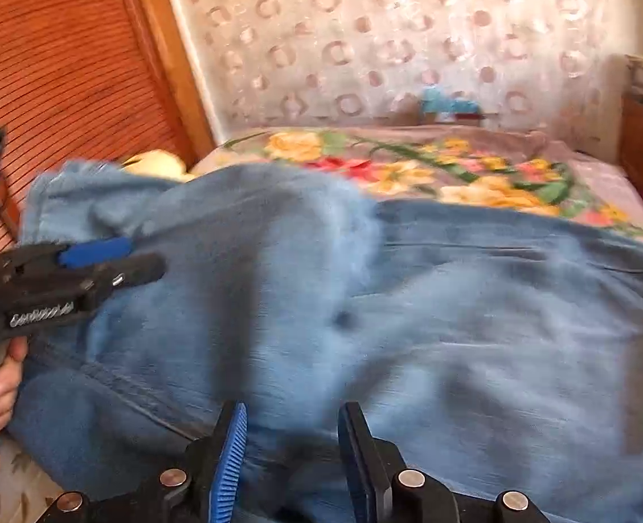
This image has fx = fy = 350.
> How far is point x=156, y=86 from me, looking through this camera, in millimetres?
1041 mm.
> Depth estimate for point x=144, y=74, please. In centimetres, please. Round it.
The depth is 98 cm.
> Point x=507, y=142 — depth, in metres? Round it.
1.05 m, roughly.
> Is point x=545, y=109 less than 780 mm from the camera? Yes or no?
no
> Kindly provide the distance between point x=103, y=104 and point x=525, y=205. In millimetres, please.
That's roughly 1184 mm.
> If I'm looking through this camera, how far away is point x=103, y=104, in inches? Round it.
That's 33 in.
